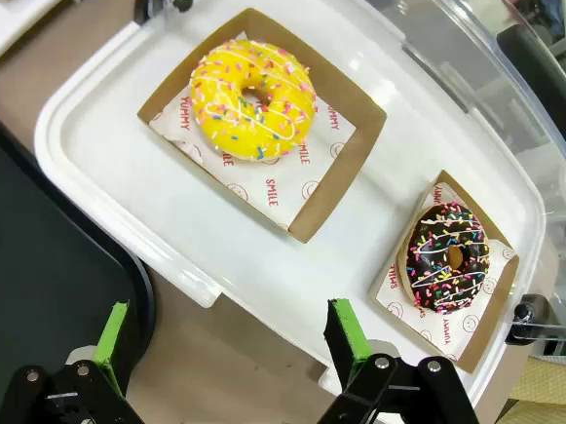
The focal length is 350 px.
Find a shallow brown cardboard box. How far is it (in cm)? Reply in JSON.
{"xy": [335, 88], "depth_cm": 26.9}
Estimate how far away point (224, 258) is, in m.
0.246
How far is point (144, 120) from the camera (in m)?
0.229
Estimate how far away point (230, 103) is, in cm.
22.7
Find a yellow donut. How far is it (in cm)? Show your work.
Pixel: (261, 132)
Edge pixels: (192, 100), (314, 100)
Size in the image = 314 - 192 = 122 px
True size ≈ 8.7 cm
Depth = focal length · true size / size in the image = 350 · 8.7 / 122 = 25.0 cm
